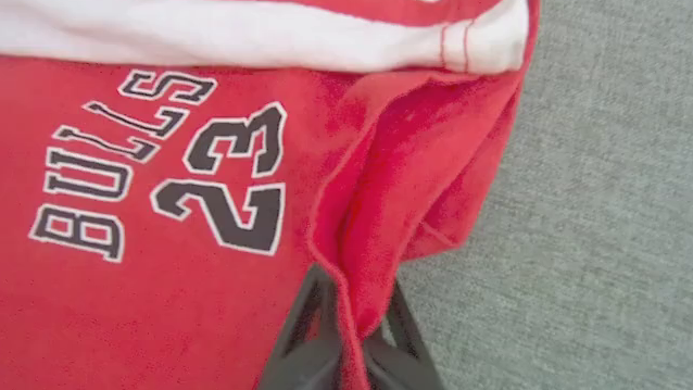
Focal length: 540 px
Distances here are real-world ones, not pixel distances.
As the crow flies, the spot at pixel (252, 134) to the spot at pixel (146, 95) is thirty-three millimetres.
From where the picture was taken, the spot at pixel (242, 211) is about one hundred nineteen millimetres away.
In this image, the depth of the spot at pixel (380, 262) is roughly ninety-three millimetres.
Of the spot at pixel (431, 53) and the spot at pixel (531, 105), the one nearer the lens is the spot at pixel (431, 53).
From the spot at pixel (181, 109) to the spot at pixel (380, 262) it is seventy-two millimetres.
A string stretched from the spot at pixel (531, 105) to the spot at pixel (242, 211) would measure eighty millimetres.
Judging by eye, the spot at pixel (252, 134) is one hundred twenty-eight millimetres from the camera.
